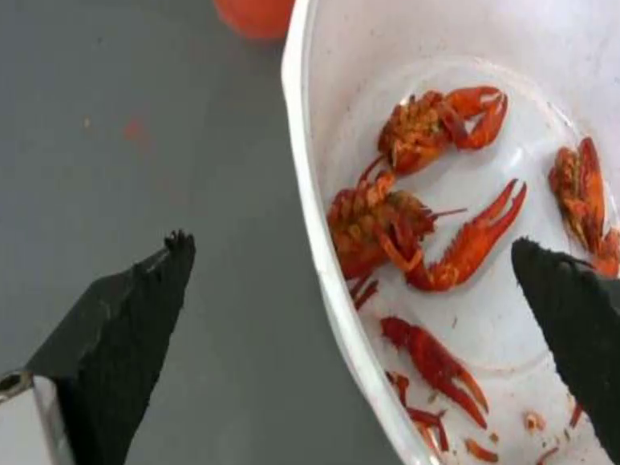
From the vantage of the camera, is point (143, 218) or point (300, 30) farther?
point (143, 218)

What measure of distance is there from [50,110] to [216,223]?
0.10 m

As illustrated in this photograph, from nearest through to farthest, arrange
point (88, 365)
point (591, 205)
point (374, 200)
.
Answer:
point (88, 365)
point (374, 200)
point (591, 205)

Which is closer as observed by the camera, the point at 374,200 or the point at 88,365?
the point at 88,365

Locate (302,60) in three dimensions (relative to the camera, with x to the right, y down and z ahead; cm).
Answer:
(-0.2, -4.3, 13.0)

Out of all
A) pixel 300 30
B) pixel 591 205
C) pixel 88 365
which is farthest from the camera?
pixel 591 205

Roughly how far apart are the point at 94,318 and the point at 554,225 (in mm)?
237

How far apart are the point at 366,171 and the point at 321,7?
0.263 ft

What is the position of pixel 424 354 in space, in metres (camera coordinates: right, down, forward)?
(0.057, 0.045, 0.189)

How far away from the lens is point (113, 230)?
0.19 m

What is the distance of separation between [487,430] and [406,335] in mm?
55

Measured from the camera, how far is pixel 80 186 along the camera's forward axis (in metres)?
0.20

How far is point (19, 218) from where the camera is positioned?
0.19m

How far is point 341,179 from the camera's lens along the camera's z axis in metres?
0.21

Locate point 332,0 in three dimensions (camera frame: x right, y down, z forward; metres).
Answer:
(0.009, -0.069, 0.156)

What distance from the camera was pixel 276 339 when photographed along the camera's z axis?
0.623 feet

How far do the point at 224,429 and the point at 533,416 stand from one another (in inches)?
6.13

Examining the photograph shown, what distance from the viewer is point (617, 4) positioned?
197mm

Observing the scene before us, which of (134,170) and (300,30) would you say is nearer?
(300,30)

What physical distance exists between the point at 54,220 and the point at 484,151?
0.23 m

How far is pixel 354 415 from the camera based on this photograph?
185 millimetres

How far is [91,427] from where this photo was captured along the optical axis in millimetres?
77

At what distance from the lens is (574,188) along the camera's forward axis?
21.8cm
